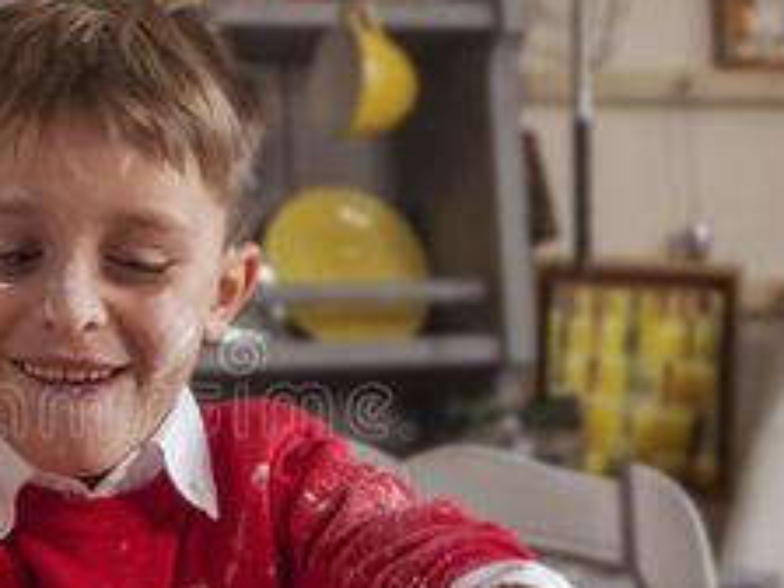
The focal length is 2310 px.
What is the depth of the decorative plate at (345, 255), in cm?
286.7
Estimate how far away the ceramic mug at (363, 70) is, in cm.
271.3
